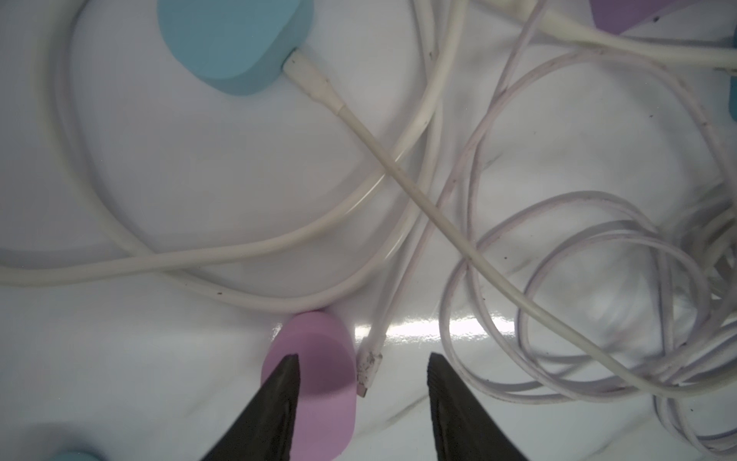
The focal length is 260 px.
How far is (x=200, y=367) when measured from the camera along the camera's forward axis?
0.417 feet

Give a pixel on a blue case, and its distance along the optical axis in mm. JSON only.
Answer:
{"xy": [231, 40], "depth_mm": 86}

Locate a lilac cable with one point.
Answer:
(368, 368)

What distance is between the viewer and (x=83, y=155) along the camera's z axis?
111 millimetres

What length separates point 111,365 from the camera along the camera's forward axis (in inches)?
4.88

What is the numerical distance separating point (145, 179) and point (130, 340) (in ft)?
0.237

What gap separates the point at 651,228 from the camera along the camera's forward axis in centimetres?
12.9

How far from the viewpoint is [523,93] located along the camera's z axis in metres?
0.117

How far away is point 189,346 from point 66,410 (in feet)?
0.220

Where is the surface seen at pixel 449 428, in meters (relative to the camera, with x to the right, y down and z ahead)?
(0.025, 0.058, 0.078)

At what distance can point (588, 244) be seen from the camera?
126 mm

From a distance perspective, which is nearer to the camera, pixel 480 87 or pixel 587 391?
pixel 480 87

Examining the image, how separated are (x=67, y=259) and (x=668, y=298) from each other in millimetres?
291

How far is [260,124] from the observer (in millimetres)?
113

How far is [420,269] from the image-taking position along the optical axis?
0.416 feet

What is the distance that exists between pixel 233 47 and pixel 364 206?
7.3 centimetres

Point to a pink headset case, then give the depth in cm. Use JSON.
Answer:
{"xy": [315, 371], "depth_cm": 10.0}

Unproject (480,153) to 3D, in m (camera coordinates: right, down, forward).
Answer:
(0.054, -0.031, 0.119)
